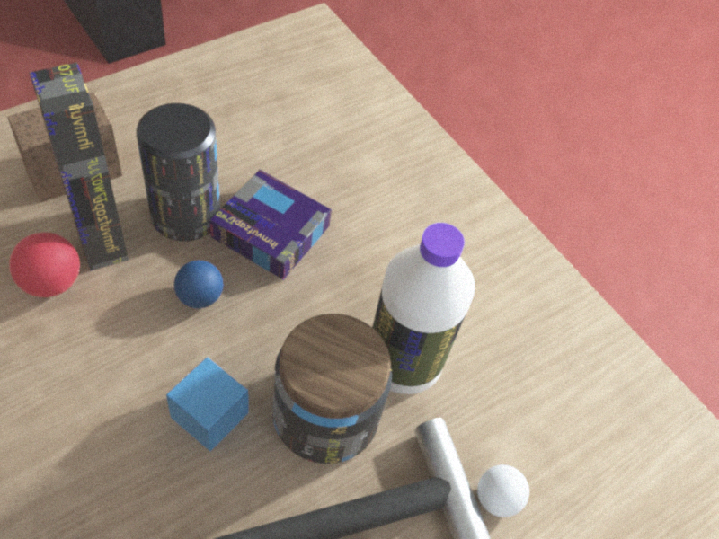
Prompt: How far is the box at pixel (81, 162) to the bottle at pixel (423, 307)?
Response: About 28.6cm, straight-line.

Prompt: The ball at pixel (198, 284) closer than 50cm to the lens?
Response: no

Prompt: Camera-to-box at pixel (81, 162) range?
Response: Maybe 61.3cm.

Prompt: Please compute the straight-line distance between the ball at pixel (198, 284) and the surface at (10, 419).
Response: Approximately 18.4cm.

